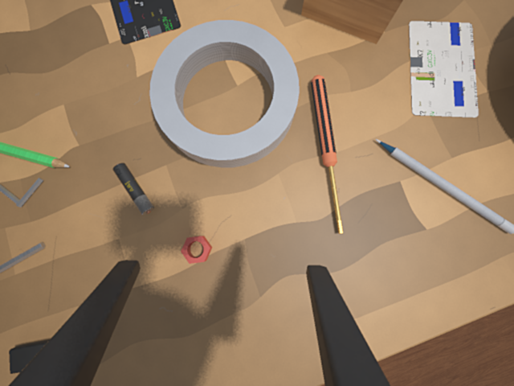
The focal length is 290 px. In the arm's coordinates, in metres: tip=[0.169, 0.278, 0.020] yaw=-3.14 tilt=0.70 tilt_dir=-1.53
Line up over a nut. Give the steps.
Nut: at (189, 255)
Where the gripper would land if it went straight down: (242, 250)
Error right in the picture ≈ -0.039 m
Error up in the picture ≈ -0.005 m
Picture right, in the arm's axes = (cos(yaw), sin(yaw)) = (cos(-3.14), sin(-3.14)) = (-1.000, -0.002)
Picture up, in the arm's axes = (-sin(yaw), cos(yaw)) = (0.002, -1.000)
Move = error right × picture right + error up × picture up = -0.039 × (-1.000, -0.002) + (-0.005) × (0.002, -1.000) = (0.039, 0.005) m
Goal = tip + move = (0.169, 0.278) + (0.039, 0.005) = (0.208, 0.283) m
Length of the move = √(0.039² + 0.005²) = 0.039 m
Lined up to begin with (within 0.02 m)? 0.039 ≥ 0.02, so no
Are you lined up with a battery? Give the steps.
Battery: at (133, 188)
Where the gripper would land if it went straight down: (242, 250)
Error right in the picture ≈ -0.085 m
Error up in the picture ≈ 0.045 m
Picture right, in the arm's axes = (cos(yaw), sin(yaw)) = (cos(-3.14), sin(-3.14)) = (-1.000, -0.002)
Picture up, in the arm's axes = (-sin(yaw), cos(yaw)) = (0.002, -1.000)
Move = error right × picture right + error up × picture up = -0.085 × (-1.000, -0.002) + 0.045 × (0.002, -1.000) = (0.085, -0.045) m
Goal = tip + move = (0.169, 0.278) + (0.085, -0.045) = (0.254, 0.233) m
Length of the move = √(0.085² + (-0.045)²) = 0.096 m
Lined up (within 0.02 m)? 0.096 ≥ 0.02, so no
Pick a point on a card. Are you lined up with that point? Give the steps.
Card: at (442, 69)
Where the gripper would land if it went straight down: (242, 250)
Error right in the picture ≈ 0.164 m
Error up in the picture ≈ 0.155 m
Picture right, in the arm's axes = (cos(yaw), sin(yaw)) = (cos(-3.14), sin(-3.14)) = (-1.000, -0.002)
Picture up, in the arm's axes = (-sin(yaw), cos(yaw)) = (0.002, -1.000)
Move = error right × picture right + error up × picture up = 0.164 × (-1.000, -0.002) + 0.155 × (0.002, -1.000) = (-0.164, -0.155) m
Goal = tip + move = (0.169, 0.278) + (-0.164, -0.155) = (0.005, 0.123) m
Length of the move = √((-0.164)² + (-0.155)²) = 0.226 m
Lined up (within 0.02 m)? 0.226 ≥ 0.02, so no
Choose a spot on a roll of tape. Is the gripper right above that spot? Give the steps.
Roll of tape: at (206, 52)
Where the gripper would land if it went straight down: (242, 250)
Error right in the picture ≈ -0.033 m
Error up in the picture ≈ 0.156 m
Picture right, in the arm's axes = (cos(yaw), sin(yaw)) = (cos(-3.14), sin(-3.14)) = (-1.000, -0.002)
Picture up, in the arm's axes = (-sin(yaw), cos(yaw)) = (0.002, -1.000)
Move = error right × picture right + error up × picture up = -0.033 × (-1.000, -0.002) + 0.156 × (0.002, -1.000) = (0.033, -0.156) m
Goal = tip + move = (0.169, 0.278) + (0.033, -0.156) = (0.202, 0.122) m
Length of the move = √(0.033² + (-0.156)²) = 0.159 m
Lined up (within 0.02 m)? 0.159 ≥ 0.02, so no
